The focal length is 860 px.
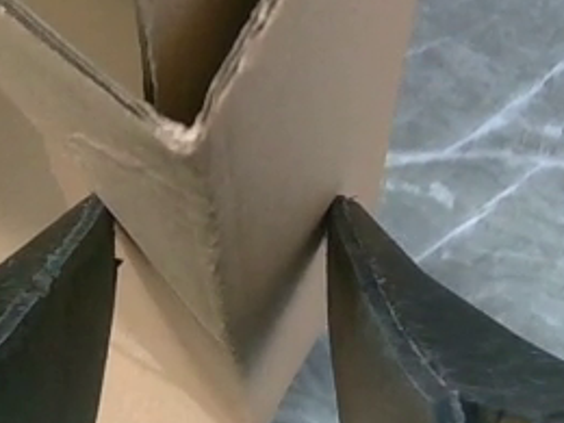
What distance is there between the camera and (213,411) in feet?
0.813

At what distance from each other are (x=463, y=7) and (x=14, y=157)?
0.505 feet

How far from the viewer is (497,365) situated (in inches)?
3.20

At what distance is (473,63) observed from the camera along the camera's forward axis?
272 millimetres

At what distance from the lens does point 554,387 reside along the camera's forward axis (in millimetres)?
74

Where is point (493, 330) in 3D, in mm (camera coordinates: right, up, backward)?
(22, -12, -91)

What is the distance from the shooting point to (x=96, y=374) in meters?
0.117

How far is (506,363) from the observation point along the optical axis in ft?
0.267

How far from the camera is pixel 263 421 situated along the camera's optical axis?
0.794ft

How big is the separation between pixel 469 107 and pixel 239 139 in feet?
0.608

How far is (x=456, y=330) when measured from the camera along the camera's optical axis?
9.1cm

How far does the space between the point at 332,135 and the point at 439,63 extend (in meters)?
0.147

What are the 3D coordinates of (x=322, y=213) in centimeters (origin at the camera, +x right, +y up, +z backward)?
(0.7, 0.0, -16.0)

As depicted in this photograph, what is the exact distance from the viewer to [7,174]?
27.1 cm

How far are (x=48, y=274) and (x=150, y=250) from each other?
0.123ft

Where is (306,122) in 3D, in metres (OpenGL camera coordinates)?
(0.003, 0.013, -0.119)

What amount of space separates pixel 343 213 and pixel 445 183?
13.7 centimetres
